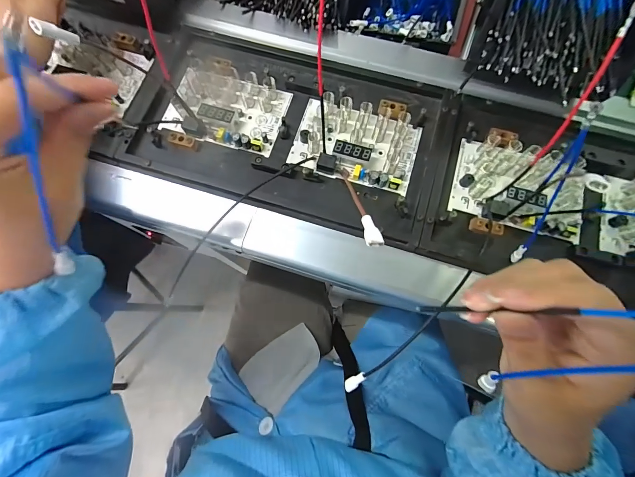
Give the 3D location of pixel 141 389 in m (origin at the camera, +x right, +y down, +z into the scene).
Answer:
(-0.577, 0.495, 0.997)

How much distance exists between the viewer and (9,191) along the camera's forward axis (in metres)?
0.15

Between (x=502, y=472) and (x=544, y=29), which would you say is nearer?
(x=502, y=472)

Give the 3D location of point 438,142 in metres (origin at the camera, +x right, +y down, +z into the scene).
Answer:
(0.135, -0.106, 0.338)

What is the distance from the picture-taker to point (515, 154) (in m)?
0.32

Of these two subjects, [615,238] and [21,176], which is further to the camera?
[615,238]

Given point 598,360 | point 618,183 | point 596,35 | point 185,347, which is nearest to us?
point 598,360

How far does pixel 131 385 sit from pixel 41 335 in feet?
3.29

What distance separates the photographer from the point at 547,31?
285mm

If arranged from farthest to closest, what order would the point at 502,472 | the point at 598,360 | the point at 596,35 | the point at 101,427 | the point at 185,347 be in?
the point at 185,347
the point at 596,35
the point at 101,427
the point at 502,472
the point at 598,360

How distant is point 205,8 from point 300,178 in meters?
0.27

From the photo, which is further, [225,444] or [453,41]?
[453,41]

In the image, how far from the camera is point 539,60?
0.28m

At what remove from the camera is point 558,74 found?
289 millimetres

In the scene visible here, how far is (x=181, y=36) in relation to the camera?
14.79 inches

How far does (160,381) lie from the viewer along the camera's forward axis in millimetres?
1002

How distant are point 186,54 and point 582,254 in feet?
1.59

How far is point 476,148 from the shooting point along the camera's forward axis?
0.34 m

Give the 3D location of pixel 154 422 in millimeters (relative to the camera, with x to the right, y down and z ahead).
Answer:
(-534, 604, 994)

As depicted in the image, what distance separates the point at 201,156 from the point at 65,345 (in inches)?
8.56

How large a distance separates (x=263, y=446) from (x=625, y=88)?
562mm

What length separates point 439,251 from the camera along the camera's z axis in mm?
303

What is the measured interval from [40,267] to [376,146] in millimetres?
311
